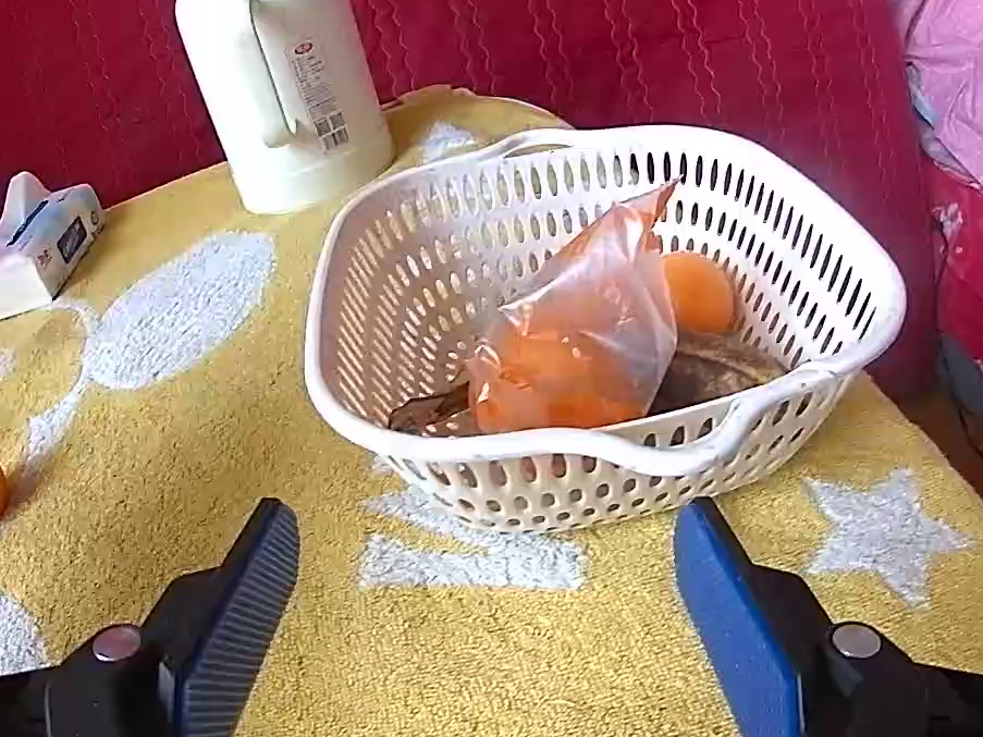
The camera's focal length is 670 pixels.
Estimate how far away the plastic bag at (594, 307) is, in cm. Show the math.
Physical span: about 4.6 cm
Endpoints: (500, 309), (669, 306)
Span in pixels = sqrt((669 - 500)^2 + (309 - 306)^2) = 169 px
Depth = focal length * physical span / span in pixels = 670 * 4.6 / 169 = 18.2 cm
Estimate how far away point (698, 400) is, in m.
0.18
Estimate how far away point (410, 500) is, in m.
0.23
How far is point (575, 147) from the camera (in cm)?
26.7
